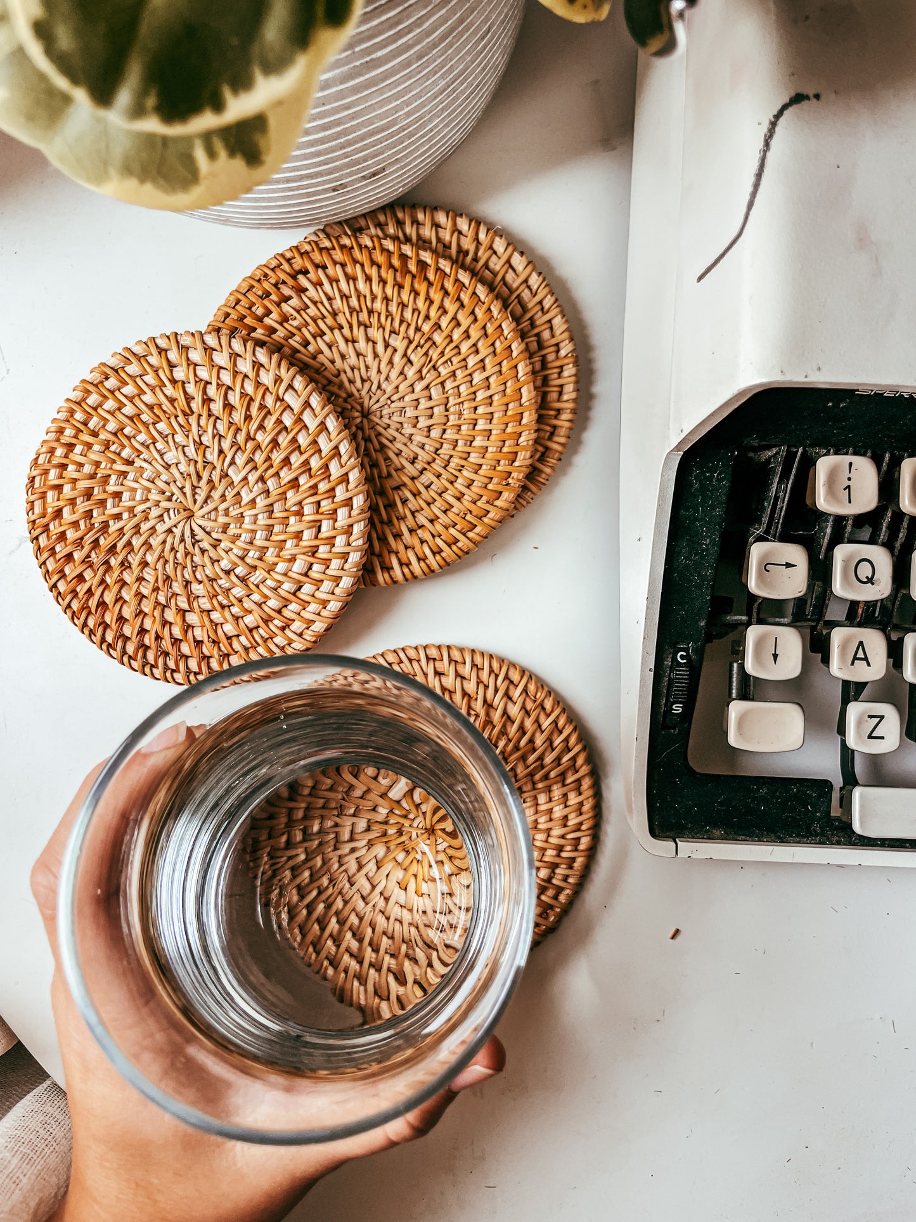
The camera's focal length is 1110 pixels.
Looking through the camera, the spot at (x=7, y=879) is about 11 inches away.
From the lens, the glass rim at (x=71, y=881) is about 8 inches away.
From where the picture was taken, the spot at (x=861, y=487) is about 9 inches away.
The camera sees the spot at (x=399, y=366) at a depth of 10 inches.
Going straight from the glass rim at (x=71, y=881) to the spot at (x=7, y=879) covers 4 inches.
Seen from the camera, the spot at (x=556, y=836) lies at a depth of 10 inches.
